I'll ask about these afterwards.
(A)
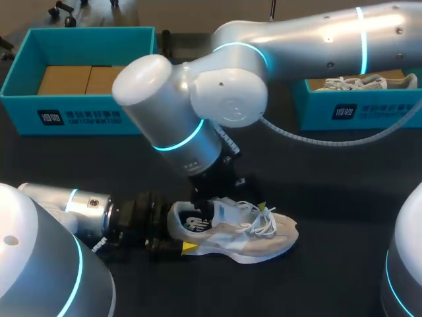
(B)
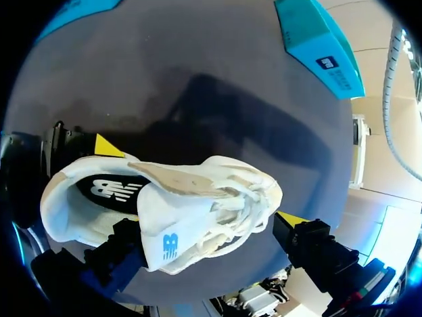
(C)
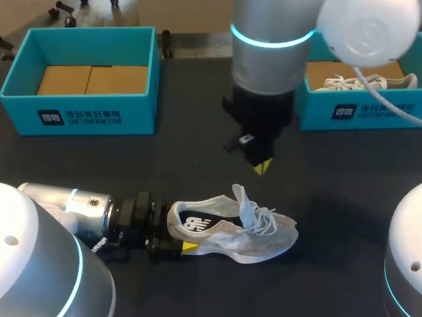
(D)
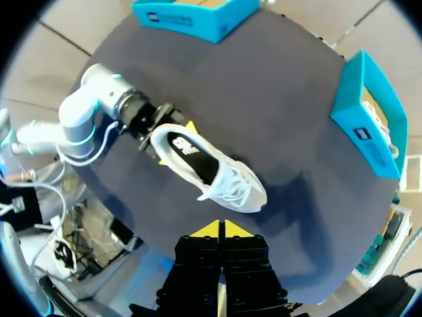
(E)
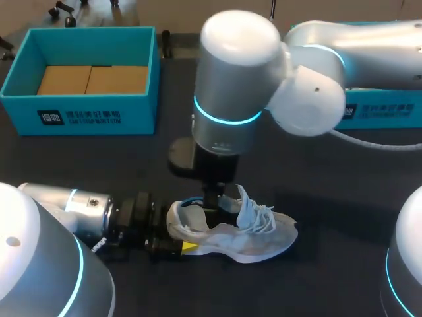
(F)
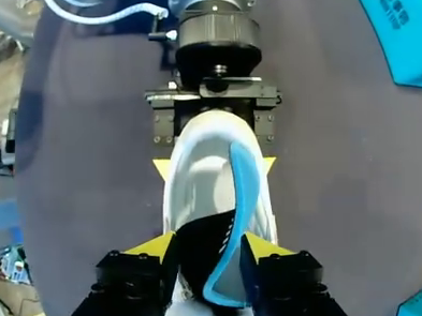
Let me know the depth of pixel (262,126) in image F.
Approx. 0.219 m
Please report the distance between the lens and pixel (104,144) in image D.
Approx. 0.359 m
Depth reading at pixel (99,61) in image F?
Approx. 0.279 m
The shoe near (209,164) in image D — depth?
Approx. 0.328 m
